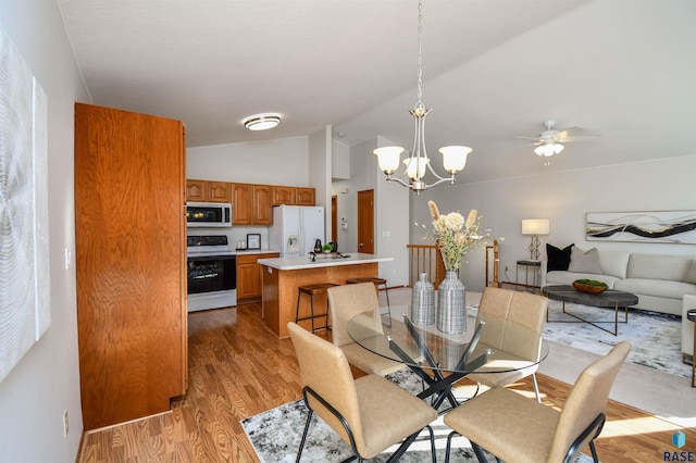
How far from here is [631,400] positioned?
97.3 inches

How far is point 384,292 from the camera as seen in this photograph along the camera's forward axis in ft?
21.0

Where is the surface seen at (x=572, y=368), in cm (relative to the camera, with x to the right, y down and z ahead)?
(206, 126, 300)

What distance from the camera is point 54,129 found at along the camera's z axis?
153 centimetres

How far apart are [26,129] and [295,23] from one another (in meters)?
1.75

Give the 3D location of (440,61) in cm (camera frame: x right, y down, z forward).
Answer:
(102, -187, 360)

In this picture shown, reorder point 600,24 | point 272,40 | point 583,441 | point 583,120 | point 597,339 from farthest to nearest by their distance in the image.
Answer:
point 583,120, point 597,339, point 600,24, point 272,40, point 583,441

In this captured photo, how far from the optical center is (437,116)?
5148 millimetres

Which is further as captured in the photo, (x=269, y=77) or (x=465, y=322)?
(x=269, y=77)

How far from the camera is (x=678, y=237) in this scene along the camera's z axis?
5.02 meters

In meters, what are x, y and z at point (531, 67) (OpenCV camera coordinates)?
(2.05, -1.83, 3.66)

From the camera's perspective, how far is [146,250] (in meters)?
2.21

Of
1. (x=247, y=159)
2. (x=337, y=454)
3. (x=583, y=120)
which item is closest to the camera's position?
(x=337, y=454)

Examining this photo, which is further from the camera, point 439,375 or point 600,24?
point 600,24

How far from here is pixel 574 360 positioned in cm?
319

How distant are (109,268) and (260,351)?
1.78 meters

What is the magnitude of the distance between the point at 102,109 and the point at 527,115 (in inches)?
191

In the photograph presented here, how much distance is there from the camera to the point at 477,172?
7195mm

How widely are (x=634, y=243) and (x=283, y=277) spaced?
5.87 metres

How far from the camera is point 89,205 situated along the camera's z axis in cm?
204

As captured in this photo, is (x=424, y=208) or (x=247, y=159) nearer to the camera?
(x=247, y=159)

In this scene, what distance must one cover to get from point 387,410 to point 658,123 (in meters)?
5.35

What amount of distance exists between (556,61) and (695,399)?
129 inches
